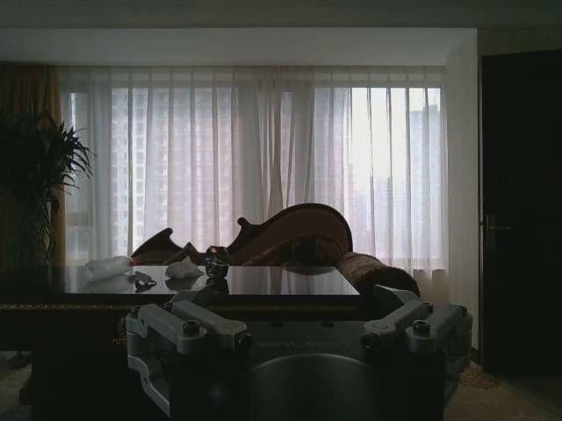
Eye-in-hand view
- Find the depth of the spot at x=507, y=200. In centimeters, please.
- About 207.0 centimeters
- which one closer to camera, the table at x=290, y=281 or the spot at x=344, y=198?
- The table at x=290, y=281
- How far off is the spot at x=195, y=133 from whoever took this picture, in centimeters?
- About 311.1 centimeters
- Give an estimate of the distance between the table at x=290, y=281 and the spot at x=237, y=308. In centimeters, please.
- About 23.1 centimeters
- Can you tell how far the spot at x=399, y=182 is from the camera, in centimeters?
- About 310.6 centimeters
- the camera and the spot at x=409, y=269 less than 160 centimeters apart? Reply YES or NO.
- NO
